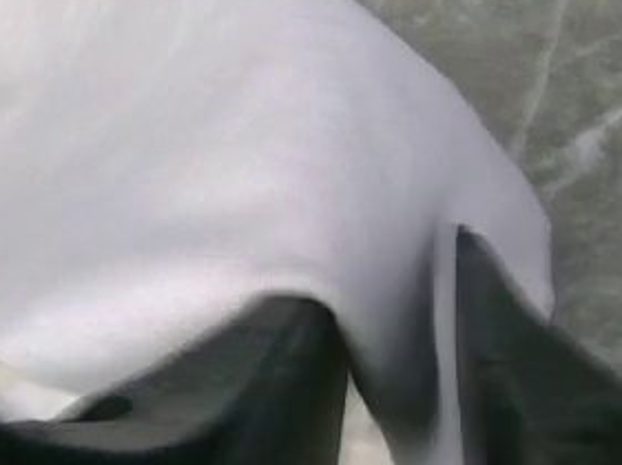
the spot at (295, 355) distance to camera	100 millimetres.
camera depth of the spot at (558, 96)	347 millimetres.
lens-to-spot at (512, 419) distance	74 millimetres.
